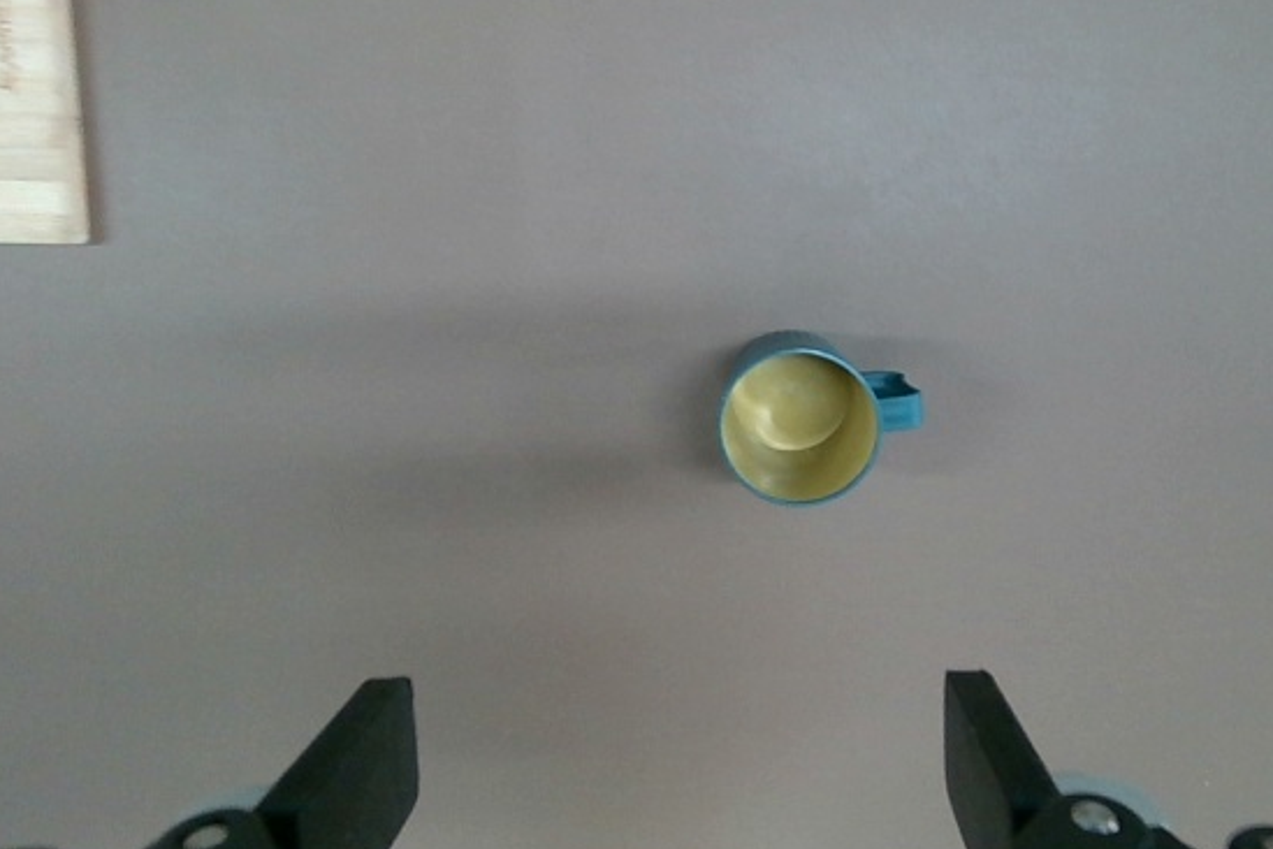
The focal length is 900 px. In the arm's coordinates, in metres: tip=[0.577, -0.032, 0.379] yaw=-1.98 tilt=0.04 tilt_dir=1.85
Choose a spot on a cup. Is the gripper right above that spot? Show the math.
Cup: pixel (805, 418)
Spot straight below the gripper: (735, 381)
Gap right in the picture ~ 0.041 m
Gap up in the picture ~ -0.028 m
Picture right, in the arm's axes = (cos(yaw), sin(yaw)) = (cos(-1.98), sin(-1.98)) = (-0.398, -0.917)
Picture up, in the arm's axes = (-sin(yaw), cos(yaw)) = (0.917, -0.398)
Move = gap right * picture right + gap up * picture up = 0.041 * (-0.398, -0.917) + (-0.028) * (0.917, -0.398) = (-0.042, -0.026) m
Target = tip + move = (0.577, -0.032) + (-0.042, -0.026) = (0.535, -0.058) m
Length of the move = sqrt((-0.042)**2 + (-0.026)**2) = 0.049 m
Lined up (within 0.02 m)? 0.049 >= 0.02, so no
